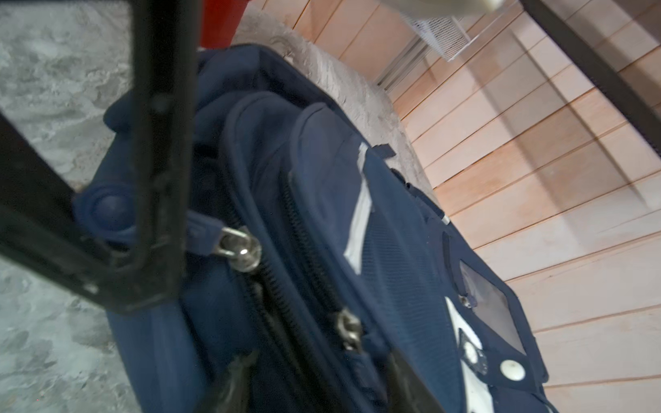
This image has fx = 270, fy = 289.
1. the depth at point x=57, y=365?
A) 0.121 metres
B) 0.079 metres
A) 0.121 metres
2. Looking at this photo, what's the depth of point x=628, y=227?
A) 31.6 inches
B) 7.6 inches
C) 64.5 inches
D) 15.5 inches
D) 15.5 inches
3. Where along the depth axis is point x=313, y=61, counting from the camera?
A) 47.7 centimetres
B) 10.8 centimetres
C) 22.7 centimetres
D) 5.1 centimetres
A) 47.7 centimetres
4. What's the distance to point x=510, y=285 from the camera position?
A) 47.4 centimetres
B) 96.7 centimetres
A) 47.4 centimetres
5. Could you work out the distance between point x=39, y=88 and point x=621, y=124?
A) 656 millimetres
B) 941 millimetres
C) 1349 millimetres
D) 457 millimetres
A) 656 millimetres
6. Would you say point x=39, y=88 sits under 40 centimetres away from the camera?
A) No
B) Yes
B) Yes
